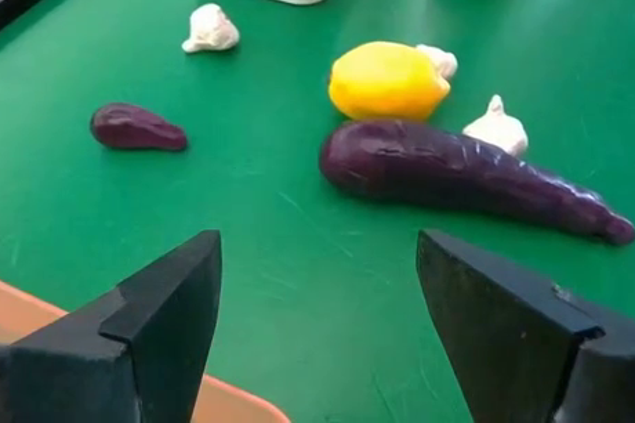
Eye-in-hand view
Question: What is the direct line distance between the yellow lemon at (x=388, y=82) and the long purple eggplant at (x=456, y=174)?
Answer: 6.9 centimetres

Question: Do you know how wide the long purple eggplant at (x=456, y=174) is?
Answer: 3.8 centimetres

Question: Estimate the actual length of the long purple eggplant at (x=456, y=174).
Answer: 15.0 centimetres

